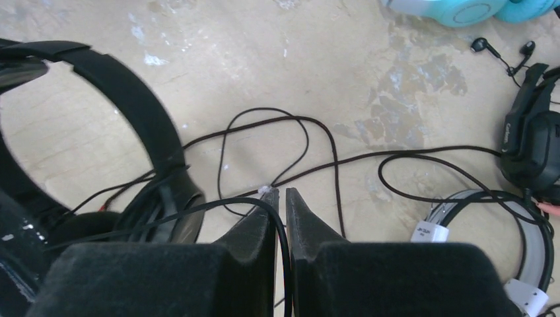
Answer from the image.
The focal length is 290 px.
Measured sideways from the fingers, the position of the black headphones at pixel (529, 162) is 265 mm to the right.
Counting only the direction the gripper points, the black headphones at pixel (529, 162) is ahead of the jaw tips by 109 mm.
